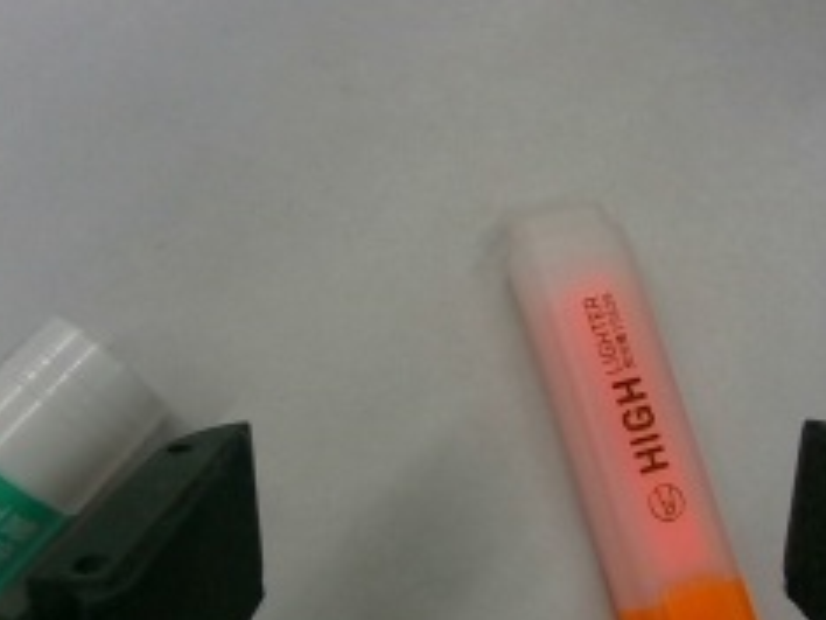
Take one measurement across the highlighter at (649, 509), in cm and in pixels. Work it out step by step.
Real size ~ 2.4 cm
Endpoints: (589, 530), (709, 490)
Size in pixels = sqrt((709 - 589)**2 + (530 - 490)**2) = 126 px
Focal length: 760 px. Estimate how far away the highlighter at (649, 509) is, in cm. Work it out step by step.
Depth = focal length * real size / size in pixels = 760 * 2.4 / 126 = 14.5 cm
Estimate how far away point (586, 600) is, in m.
0.151
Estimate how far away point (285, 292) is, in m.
0.158
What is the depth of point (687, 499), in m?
0.144
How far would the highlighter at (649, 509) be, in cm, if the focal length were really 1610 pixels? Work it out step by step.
Depth = focal length * real size / size in pixels = 1610 * 2.4 / 126 = 30.7 cm
